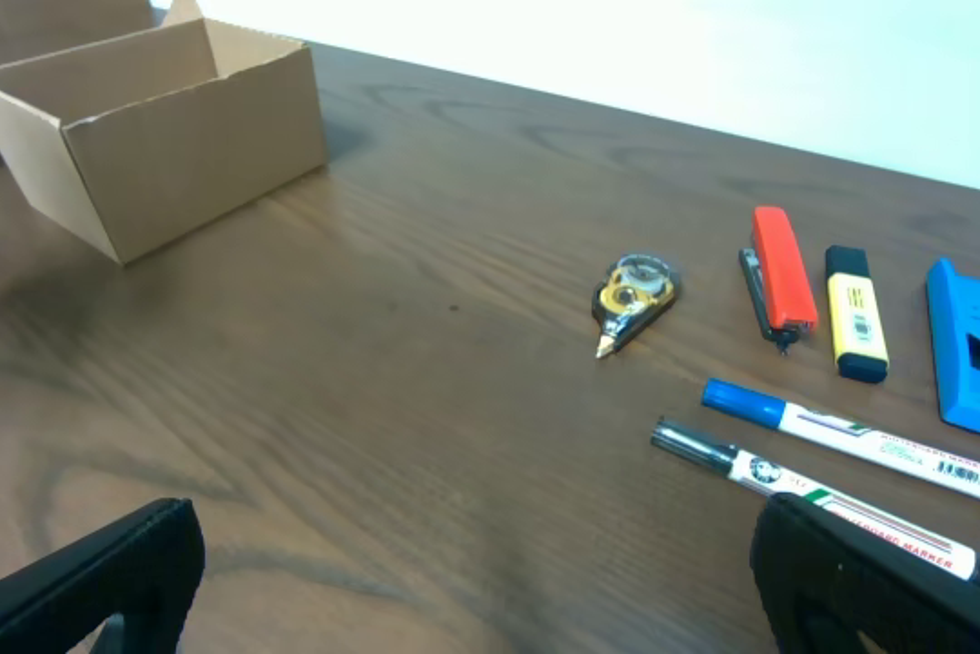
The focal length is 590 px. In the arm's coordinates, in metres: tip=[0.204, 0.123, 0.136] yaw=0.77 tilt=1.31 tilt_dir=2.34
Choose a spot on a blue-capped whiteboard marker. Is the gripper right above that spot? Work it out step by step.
Blue-capped whiteboard marker: at (966, 475)
Going straight down, the gripper lands: below the picture
Offset right in the picture ≈ 0.222 m
Offset up in the picture ≈ 0.112 m
Picture right, in the arm's axes = (cos(yaw), sin(yaw)) = (cos(0.77), sin(0.77)) = (0.718, 0.696)
Picture up, in the arm's axes = (-sin(yaw), cos(yaw)) = (-0.696, 0.718)
Move = offset right × picture right + offset up × picture up = 0.222 × (0.718, 0.696) + 0.112 × (-0.696, 0.718) = (0.081, 0.235) m
Target = tip + move = (0.204, 0.123) + (0.081, 0.235) = (0.285, 0.358) m
Length of the move = √(0.081² + 0.235²) = 0.249 m
Lined up (within 0.02 m)? 0.249 ≥ 0.02, so no
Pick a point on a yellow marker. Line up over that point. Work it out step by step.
Yellow marker: at (857, 327)
Going straight down, the gripper lands: below the picture
Offset right in the picture ≈ 0.219 m
Offset up in the picture ≈ 0.208 m
Picture right, in the arm's axes = (cos(yaw), sin(yaw)) = (cos(0.77), sin(0.77)) = (0.718, 0.696)
Picture up, in the arm's axes = (-sin(yaw), cos(yaw)) = (-0.696, 0.718)
Move = offset right × picture right + offset up × picture up = 0.219 × (0.718, 0.696) + 0.208 × (-0.696, 0.718) = (0.012, 0.302) m
Target = tip + move = (0.204, 0.123) + (0.012, 0.302) = (0.216, 0.425) m
Length of the move = √(0.012² + 0.302²) = 0.302 m
Lined up before moving (within 0.02 m)? 0.302 ≥ 0.02, so no
